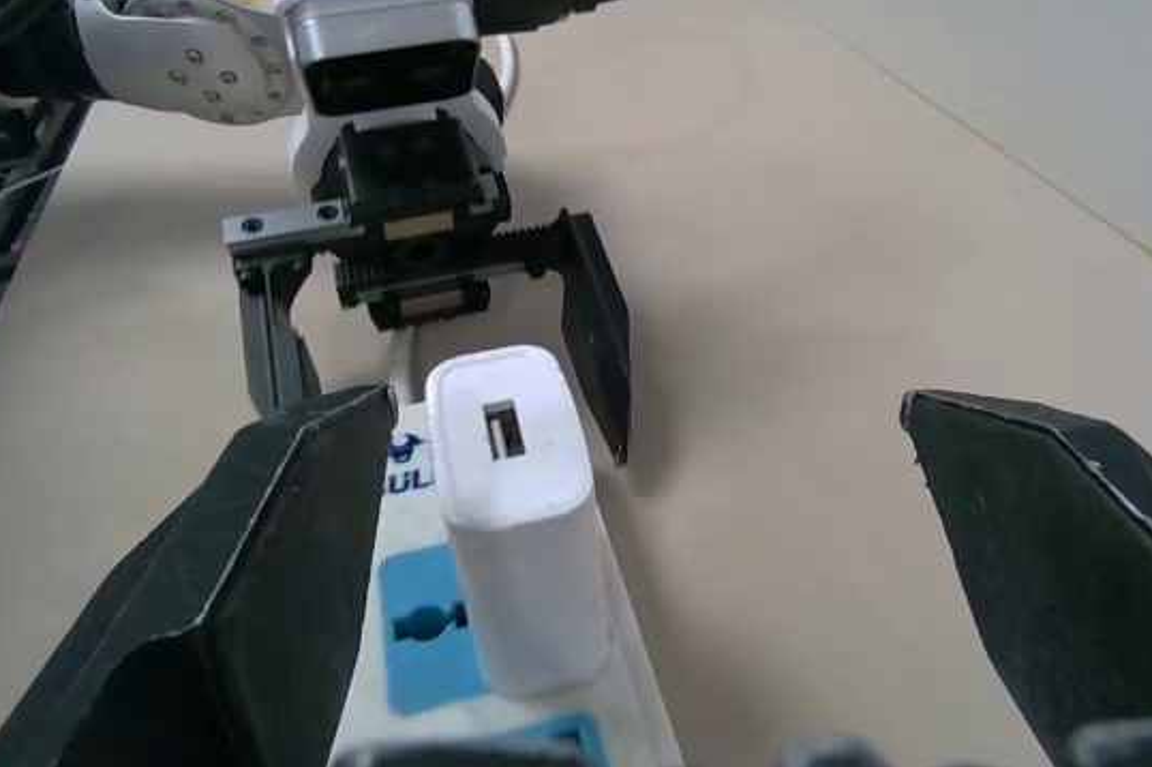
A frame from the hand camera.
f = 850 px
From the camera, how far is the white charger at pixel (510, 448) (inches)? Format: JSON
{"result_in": 6.3}
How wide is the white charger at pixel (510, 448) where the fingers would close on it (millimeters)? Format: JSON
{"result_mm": 25}
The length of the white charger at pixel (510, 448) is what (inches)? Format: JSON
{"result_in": 2.7}
